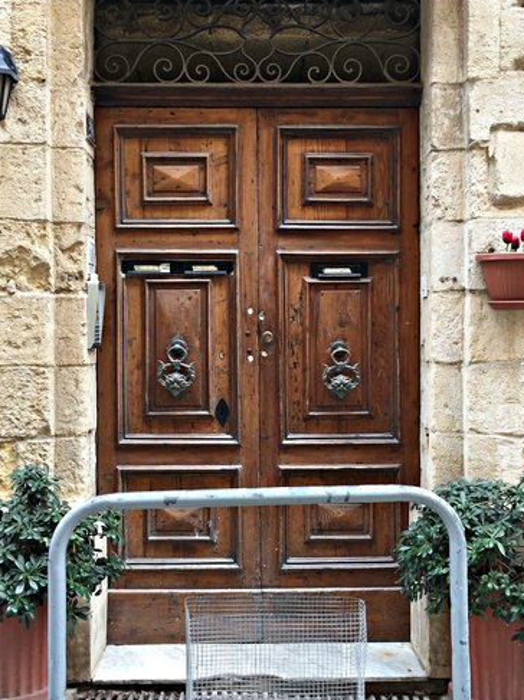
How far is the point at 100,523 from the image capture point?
4.02 m

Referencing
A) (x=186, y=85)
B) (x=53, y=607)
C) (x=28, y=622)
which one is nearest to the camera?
(x=53, y=607)

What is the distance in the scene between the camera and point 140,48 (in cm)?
447

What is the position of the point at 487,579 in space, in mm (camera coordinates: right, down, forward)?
(948, 966, 3548)

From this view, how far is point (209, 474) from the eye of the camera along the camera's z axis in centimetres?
448

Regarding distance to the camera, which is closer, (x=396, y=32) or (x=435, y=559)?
(x=435, y=559)

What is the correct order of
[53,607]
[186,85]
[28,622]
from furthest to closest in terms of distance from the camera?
[186,85] > [28,622] > [53,607]

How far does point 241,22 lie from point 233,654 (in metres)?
3.17

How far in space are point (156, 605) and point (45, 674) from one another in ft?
2.47

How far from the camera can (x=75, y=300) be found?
4.10 metres

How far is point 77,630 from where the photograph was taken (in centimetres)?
403

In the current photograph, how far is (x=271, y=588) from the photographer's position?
14.8 feet

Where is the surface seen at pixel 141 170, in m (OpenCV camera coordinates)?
(-0.64, -0.95, 4.44)

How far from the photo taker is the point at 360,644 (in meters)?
3.21

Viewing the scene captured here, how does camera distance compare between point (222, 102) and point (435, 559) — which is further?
point (222, 102)

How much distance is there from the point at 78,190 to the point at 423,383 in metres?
1.99

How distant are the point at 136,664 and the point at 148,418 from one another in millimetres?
1237

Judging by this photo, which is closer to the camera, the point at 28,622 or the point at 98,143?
the point at 28,622

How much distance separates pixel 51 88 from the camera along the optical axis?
4.05 metres

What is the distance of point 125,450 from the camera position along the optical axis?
14.7 ft

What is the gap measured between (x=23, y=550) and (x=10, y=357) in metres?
0.92

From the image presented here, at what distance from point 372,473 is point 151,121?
2.20 metres

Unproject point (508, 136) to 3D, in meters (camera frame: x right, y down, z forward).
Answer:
(1.17, -1.02, 3.99)
